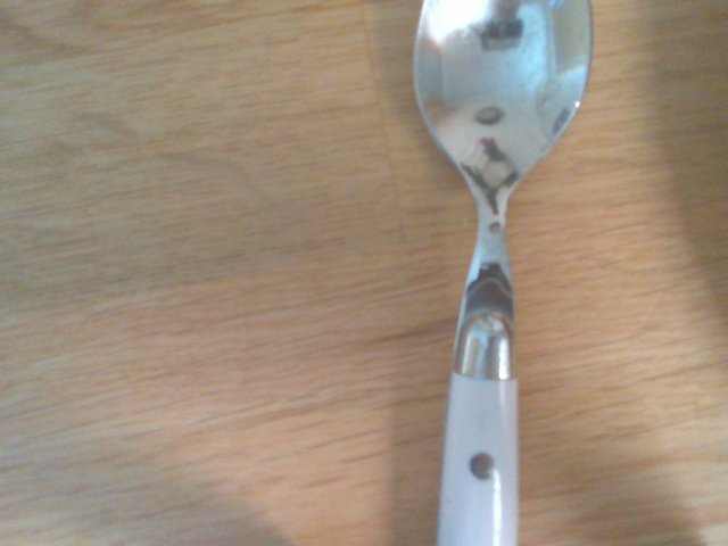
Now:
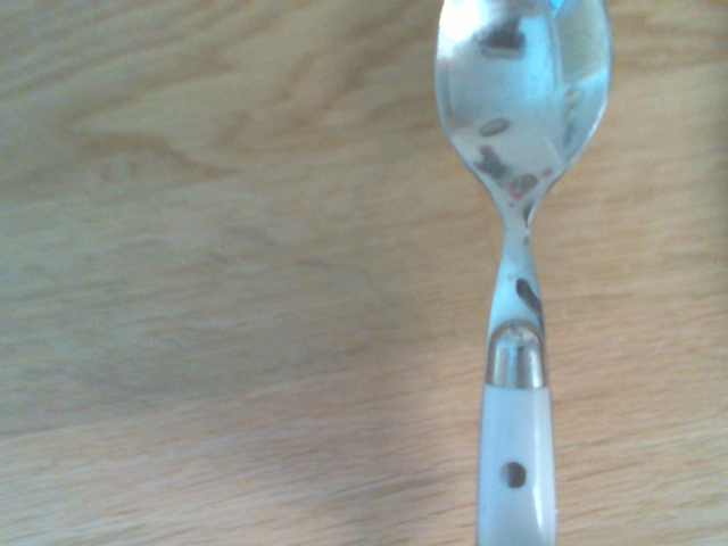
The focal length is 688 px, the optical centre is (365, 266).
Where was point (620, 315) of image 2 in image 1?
[524, 222]
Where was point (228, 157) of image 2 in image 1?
[82, 32]
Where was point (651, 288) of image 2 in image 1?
[557, 192]
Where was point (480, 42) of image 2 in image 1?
moved
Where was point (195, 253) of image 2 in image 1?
[37, 140]
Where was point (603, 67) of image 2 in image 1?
moved
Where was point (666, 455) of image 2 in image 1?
[576, 381]
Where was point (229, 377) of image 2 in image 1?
[72, 287]
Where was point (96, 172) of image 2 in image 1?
out of view
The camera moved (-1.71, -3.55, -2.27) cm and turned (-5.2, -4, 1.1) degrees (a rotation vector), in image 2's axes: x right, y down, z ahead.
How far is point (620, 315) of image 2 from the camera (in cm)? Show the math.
Same point in image 1: (524, 222)
Lens distortion: small
With the camera's turn undone = (524, 222) rotated by (5.2, 4, -1.1) degrees = (576, 154)
Disparity in y = 154 - 315 = -161 px
Pixels from centre = 154 - 266 = -112 px
Depth = (focal length · move down - pixels from centre · move ahead) / disparity = (688 · (-3.55) - (-112) · (-2.27)) / (-161) = (-2442.4 - 254.24) / (-161) = -2696.64 / (-161) = 16.7 cm
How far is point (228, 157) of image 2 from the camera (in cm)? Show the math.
Same point in image 1: (82, 32)
Lens distortion: small
With the camera's turn undone = (82, 32) rotated by (5.2, 4, -1.1) degrees = (123, -28)
Disparity in y = -28 - 157 = -185 px
Pixels from centre = -28 - 266 = -294 px
Depth = (focal length · move down - pixels from centre · move ahead) / disparity = (688 · (-3.55) - (-294) · (-2.27)) / (-185) = (-2442.4 - 667.38) / (-185) = -3109.78 / (-185) = 16.8 cm
